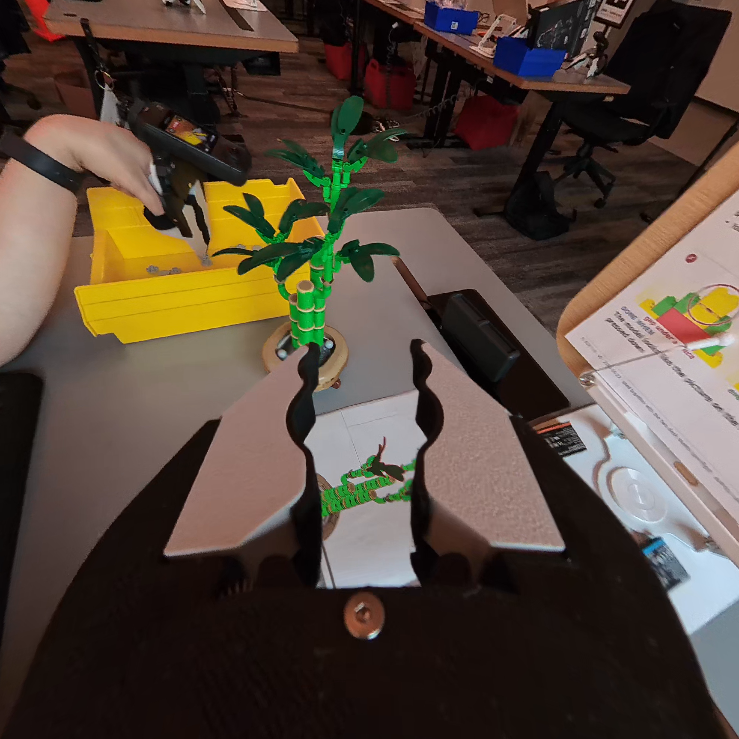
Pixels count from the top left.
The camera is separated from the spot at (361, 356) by 47.8 cm.
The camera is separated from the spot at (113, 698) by 4.2 cm.
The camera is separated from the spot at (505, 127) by 293.2 cm.
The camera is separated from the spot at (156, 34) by 112.1 cm.
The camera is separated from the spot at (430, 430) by 10.2 cm.
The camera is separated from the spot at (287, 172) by 232.9 cm.
